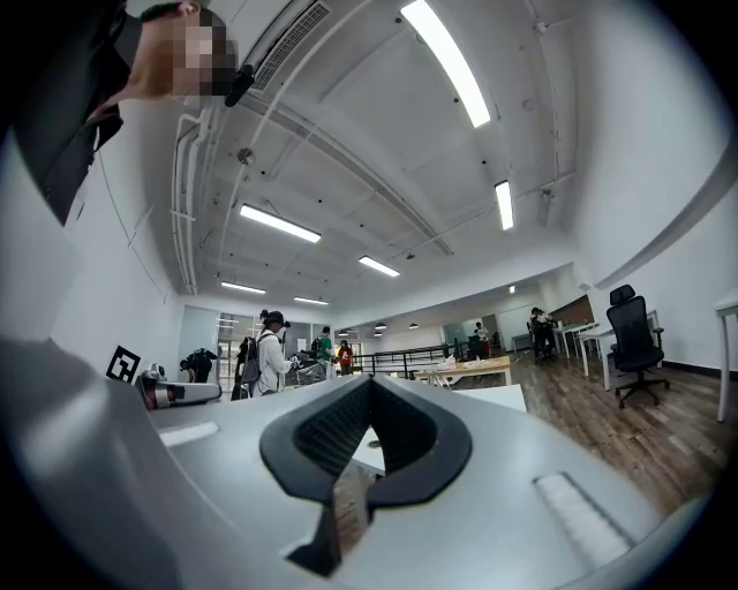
### What's the camera depth reading for the spot at pixel <474, 265>? I need it in m. Tell me briefly.
Seen from the camera, the spot at pixel <474, 265> lies at a depth of 4.03m.

### What's the camera depth reading for the spot at pixel <526, 383>? I need it in m. Tell me briefly.
Seen from the camera, the spot at pixel <526, 383> lies at a depth of 2.54m.

### What's the camera depth reading for the spot at pixel <520, 179>? I need it in m. Tell me briefly.
Seen from the camera, the spot at pixel <520, 179> lies at a depth of 2.09m.

### What's the camera depth reading for the spot at pixel <361, 197>? I need it in m. Tell me briefly.
Seen from the camera, the spot at pixel <361, 197> lies at a depth of 2.82m.

### What's the camera depth reading for the spot at pixel <256, 252>? I need it in m. Tell me briefly.
Seen from the camera, the spot at pixel <256, 252> lies at a depth of 4.00m.

### What's the camera depth reading for the spot at pixel <491, 365>? I need it in m. Tell me briefly.
Seen from the camera, the spot at pixel <491, 365> lies at a depth of 1.70m.

### Check: the spot at pixel <392, 317> nearer than 3.5m to camera? True or false?
False.

